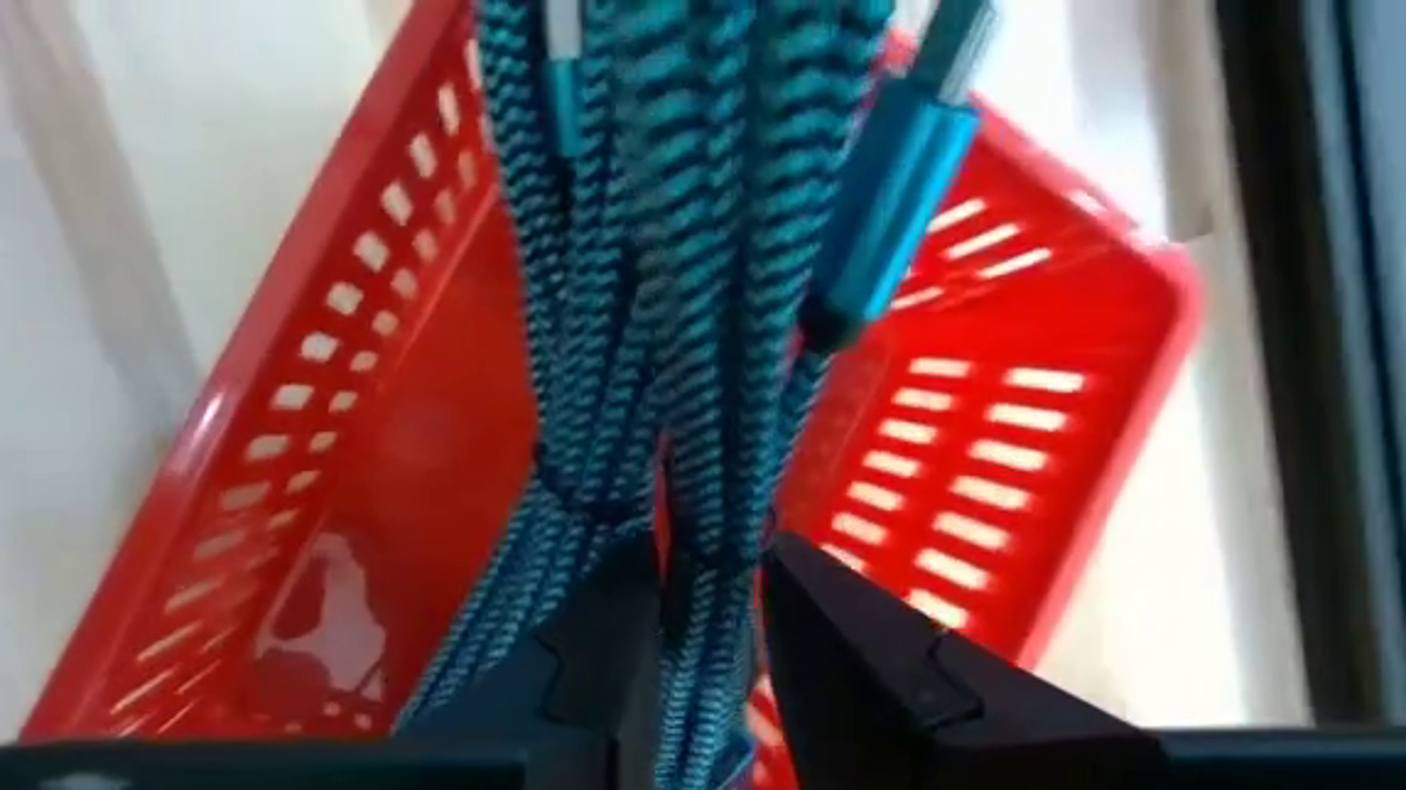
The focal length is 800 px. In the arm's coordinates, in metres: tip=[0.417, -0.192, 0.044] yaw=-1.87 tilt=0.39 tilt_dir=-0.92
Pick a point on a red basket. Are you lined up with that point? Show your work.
Red basket: at (298, 563)
Spot straight below the gripper: (727, 573)
Offset right in the picture ~ -0.064 m
Offset up in the picture ~ -0.004 m
Picture right, in the arm's axes = (cos(yaw), sin(yaw)) = (cos(-1.87), sin(-1.87)) = (-0.295, -0.956)
Picture up, in the arm's axes = (-sin(yaw), cos(yaw)) = (0.956, -0.295)
Move = offset right * picture right + offset up * picture up = -0.064 * (-0.295, -0.956) + (-0.004) * (0.956, -0.295) = (0.015, 0.062) m
Target = tip + move = (0.417, -0.192) + (0.015, 0.062) = (0.432, -0.130) m
Length of the move = sqrt(0.015**2 + 0.062**2) = 0.064 m
Lined up (within 0.02 m)? 0.064 >= 0.02, so no
